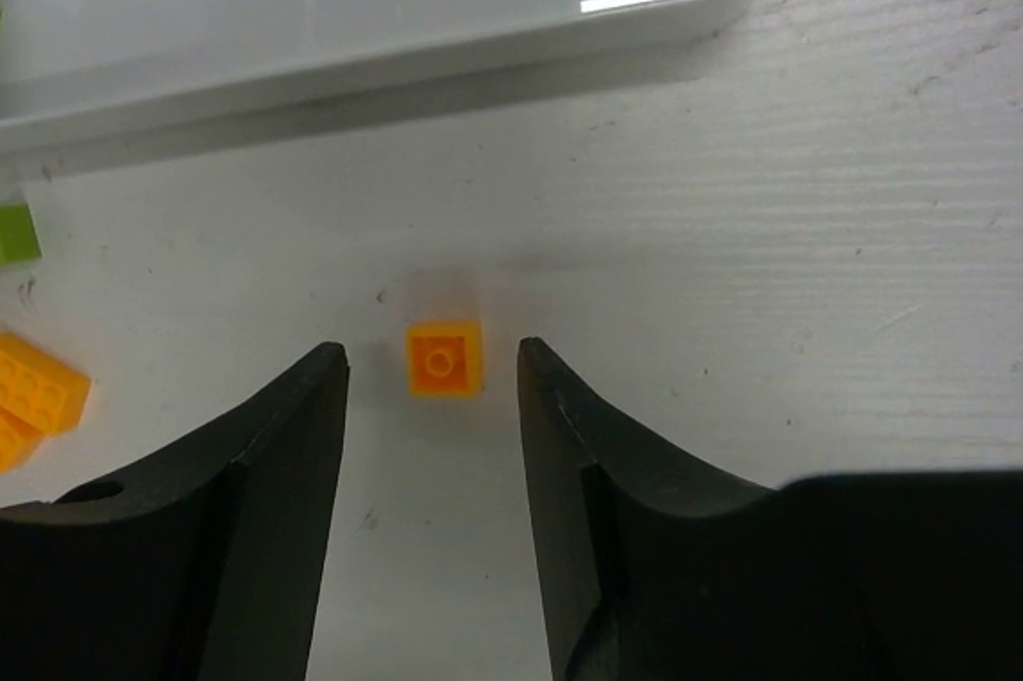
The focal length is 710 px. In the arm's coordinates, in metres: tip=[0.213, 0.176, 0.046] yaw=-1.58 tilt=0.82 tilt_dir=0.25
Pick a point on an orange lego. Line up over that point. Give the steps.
Orange lego: pixel (446, 361)
Spot straight below the gripper: (453, 339)
Error right in the picture: about -0.002 m
Error up in the picture: about -0.006 m
Picture right, in the arm's axes = (cos(yaw), sin(yaw)) = (cos(-1.58), sin(-1.58)) = (-0.009, -1.000)
Picture up, in the arm's axes = (-sin(yaw), cos(yaw)) = (1.000, -0.009)
Move = error right * picture right + error up * picture up = -0.002 * (-0.009, -1.000) + (-0.006) * (1.000, -0.009) = (-0.006, 0.002) m
Goal = tip + move = (0.213, 0.176) + (-0.006, 0.002) = (0.207, 0.178) m
Length of the move = sqrt((-0.006)^2 + 0.002^2) = 0.006 m
Lined up before moving (within 0.02 m)? 0.006 < 0.02, so yes
